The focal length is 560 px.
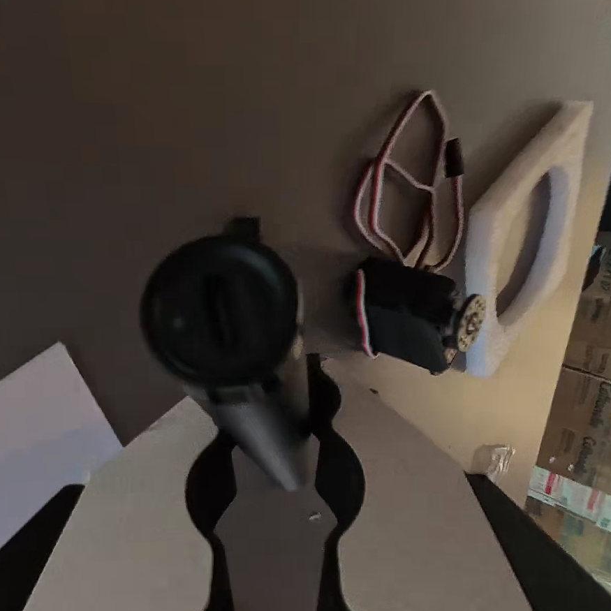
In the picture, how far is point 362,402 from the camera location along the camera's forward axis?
0.11m

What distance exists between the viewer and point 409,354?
0.767 feet

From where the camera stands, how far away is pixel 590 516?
122.02 inches

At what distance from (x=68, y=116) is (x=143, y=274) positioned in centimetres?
4.0

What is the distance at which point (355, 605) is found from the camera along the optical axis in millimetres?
67

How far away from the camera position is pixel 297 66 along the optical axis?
7.03 inches

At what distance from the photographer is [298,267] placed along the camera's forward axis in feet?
0.65

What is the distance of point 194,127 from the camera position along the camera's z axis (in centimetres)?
15.4

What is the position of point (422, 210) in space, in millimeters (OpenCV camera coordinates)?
(49, -37, 256)

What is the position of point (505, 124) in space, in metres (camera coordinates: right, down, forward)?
(0.095, -0.083, 0.299)

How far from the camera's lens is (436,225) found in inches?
10.59

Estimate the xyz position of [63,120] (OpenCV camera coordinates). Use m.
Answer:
(-0.051, -0.037, 0.127)

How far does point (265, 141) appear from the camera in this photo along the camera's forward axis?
175mm
